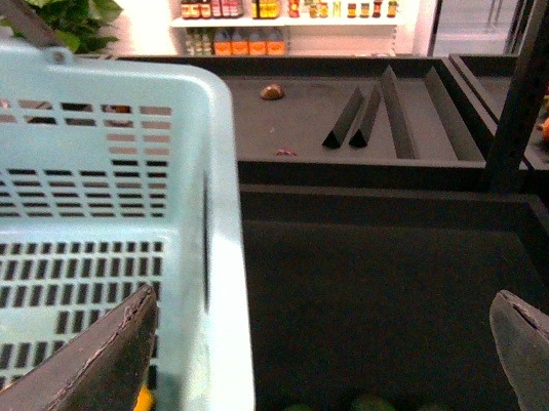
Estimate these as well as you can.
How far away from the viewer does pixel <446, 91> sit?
About 116.0 centimetres
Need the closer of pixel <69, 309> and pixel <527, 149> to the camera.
Pixel <69, 309>
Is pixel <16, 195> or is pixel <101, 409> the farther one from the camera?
Pixel <16, 195>
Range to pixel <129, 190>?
About 39.6 centimetres
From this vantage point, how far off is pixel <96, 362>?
About 7.4 centimetres
